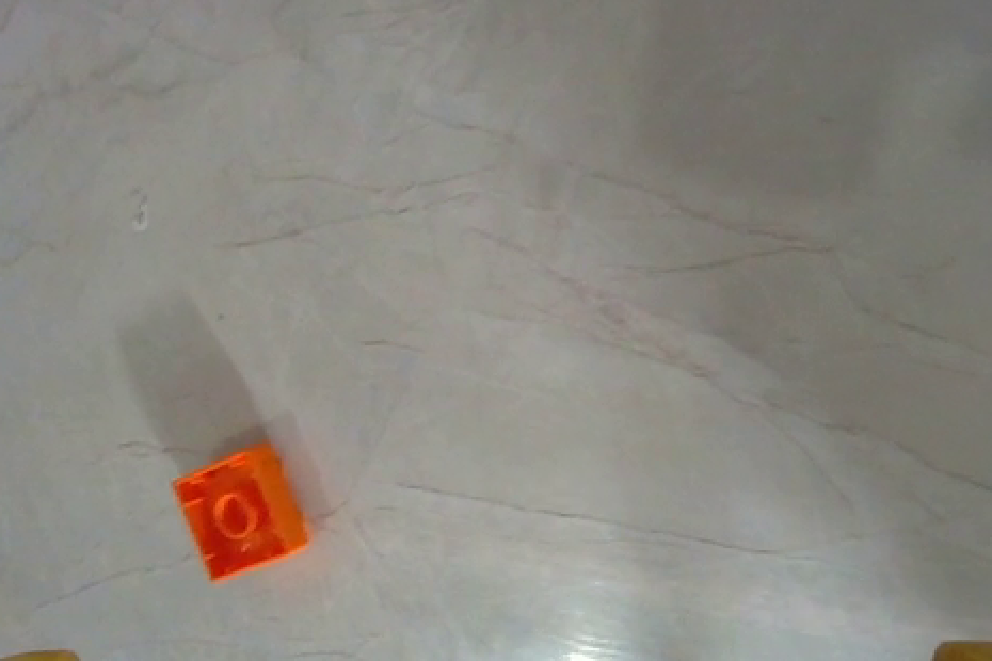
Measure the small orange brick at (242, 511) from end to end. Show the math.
True span ≈ 3.2 cm
Opposite edges: (221, 460), (264, 564)
Span in the image = √((264 − 221)² + (564 − 460)²) = 113 px
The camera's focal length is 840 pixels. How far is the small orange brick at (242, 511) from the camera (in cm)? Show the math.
Depth = focal length × true span ÷ span in the image = 840 × 3.2 ÷ 113 = 23.8 cm
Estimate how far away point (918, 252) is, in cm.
17.2
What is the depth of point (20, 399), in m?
0.280
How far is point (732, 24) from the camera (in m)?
0.179
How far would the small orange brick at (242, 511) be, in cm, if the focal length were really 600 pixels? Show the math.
Depth = focal length × true span ÷ span in the image = 600 × 3.2 ÷ 113 = 17.0 cm
